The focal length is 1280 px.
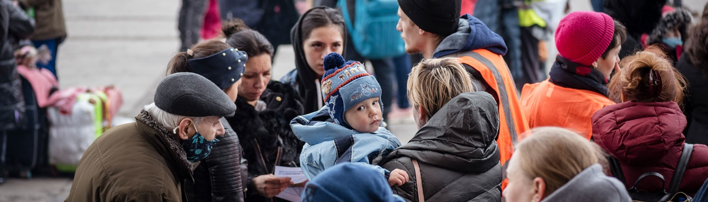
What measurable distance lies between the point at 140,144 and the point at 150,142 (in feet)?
0.22

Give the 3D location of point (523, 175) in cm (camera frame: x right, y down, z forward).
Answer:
(51, 22, 386)

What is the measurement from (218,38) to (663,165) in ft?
9.48

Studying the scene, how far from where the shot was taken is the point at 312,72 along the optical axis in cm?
777

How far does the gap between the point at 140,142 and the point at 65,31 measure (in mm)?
8785

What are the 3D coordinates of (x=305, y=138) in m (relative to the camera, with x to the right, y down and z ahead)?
(-0.21, 0.16, 5.42)

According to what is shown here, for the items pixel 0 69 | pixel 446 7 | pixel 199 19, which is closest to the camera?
pixel 446 7

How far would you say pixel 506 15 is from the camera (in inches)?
484

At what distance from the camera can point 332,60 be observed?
544 centimetres

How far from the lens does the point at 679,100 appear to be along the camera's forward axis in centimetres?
629

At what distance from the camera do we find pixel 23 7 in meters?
12.6

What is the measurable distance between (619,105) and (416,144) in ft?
4.15

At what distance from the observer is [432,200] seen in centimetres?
473

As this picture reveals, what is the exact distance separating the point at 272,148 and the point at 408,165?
2217 millimetres

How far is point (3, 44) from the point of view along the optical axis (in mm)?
10922

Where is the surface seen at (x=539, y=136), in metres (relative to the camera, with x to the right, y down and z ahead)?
(0.56, 0.11, 3.85)

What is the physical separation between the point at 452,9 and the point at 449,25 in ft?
0.29

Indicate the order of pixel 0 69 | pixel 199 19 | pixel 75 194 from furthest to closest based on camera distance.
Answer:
pixel 199 19
pixel 0 69
pixel 75 194

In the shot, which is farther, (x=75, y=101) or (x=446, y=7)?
(x=75, y=101)

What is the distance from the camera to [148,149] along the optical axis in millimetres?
5008

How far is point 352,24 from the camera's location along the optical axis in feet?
37.4

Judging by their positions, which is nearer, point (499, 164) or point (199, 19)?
point (499, 164)

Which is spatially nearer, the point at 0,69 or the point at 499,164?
the point at 499,164
